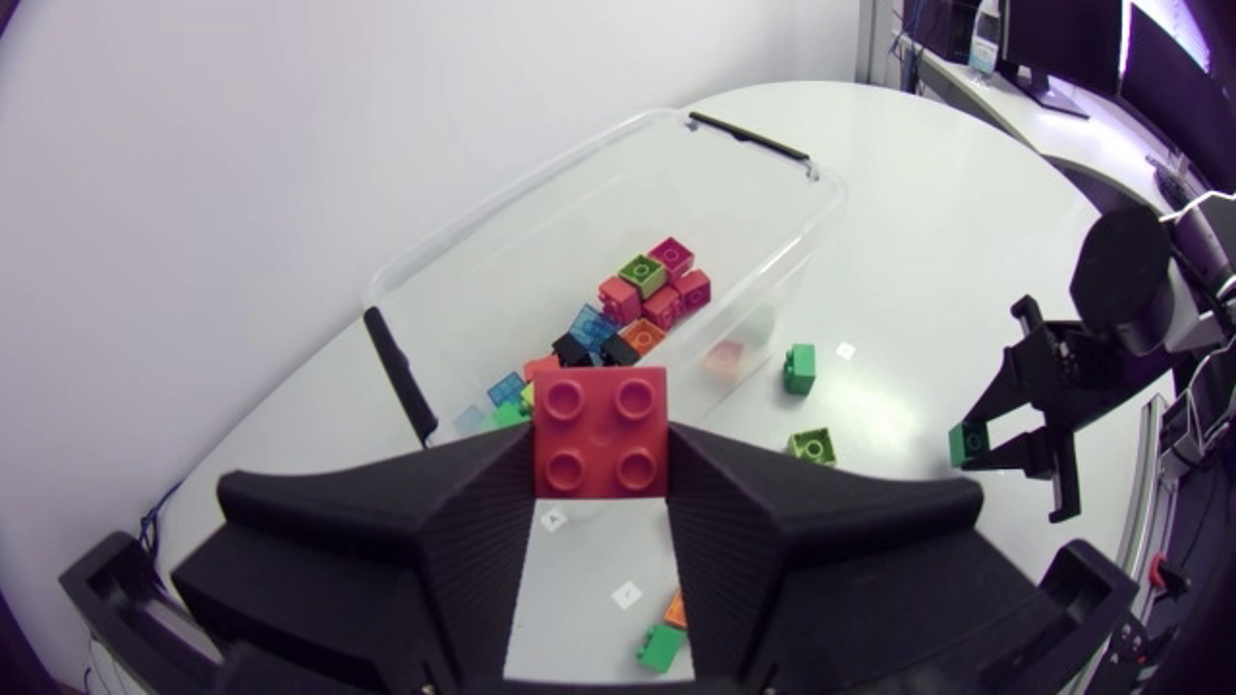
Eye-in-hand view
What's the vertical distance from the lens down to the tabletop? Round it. The camera is 0.33 m above the tabletop.
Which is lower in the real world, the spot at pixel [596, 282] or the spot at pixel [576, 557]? The one that's lower is the spot at pixel [576, 557].
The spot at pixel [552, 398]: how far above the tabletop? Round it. Relative to the tabletop, the height of the spot at pixel [552, 398] is 0.25 m.
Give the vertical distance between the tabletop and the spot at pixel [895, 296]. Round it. Measured up from the tabletop, the spot at pixel [895, 296] is at 0.00 m.
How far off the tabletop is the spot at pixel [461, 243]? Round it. The spot at pixel [461, 243] is 0.16 m above the tabletop.
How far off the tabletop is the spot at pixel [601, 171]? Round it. Relative to the tabletop, the height of the spot at pixel [601, 171] is 0.15 m.
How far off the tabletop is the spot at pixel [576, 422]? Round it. Relative to the tabletop, the height of the spot at pixel [576, 422] is 0.24 m.
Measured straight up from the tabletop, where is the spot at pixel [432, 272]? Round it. The spot at pixel [432, 272] is 0.16 m above the tabletop.
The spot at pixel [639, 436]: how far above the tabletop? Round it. Relative to the tabletop, the height of the spot at pixel [639, 436] is 0.24 m.
